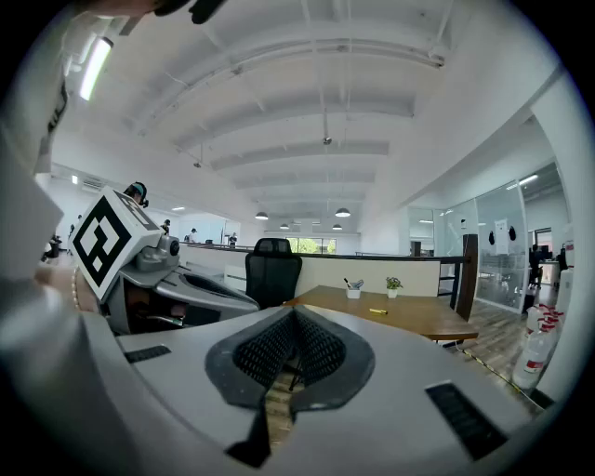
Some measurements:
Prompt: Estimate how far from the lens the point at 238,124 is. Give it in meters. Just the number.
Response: 2.43

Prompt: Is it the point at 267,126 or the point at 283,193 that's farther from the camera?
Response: point at 283,193

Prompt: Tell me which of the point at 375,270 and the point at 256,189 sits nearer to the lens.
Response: point at 375,270

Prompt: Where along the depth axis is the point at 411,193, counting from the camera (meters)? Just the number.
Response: 2.27

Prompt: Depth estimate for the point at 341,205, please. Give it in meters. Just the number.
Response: 5.75

